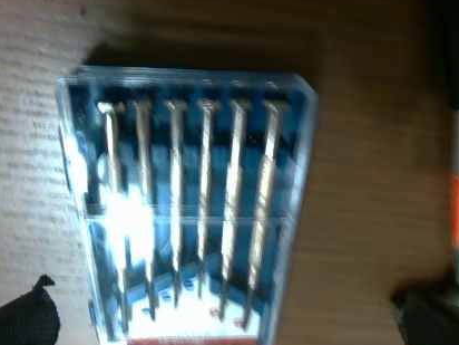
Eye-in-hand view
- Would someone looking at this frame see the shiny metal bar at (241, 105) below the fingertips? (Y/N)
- N
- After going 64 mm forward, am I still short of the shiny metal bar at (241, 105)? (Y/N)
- N
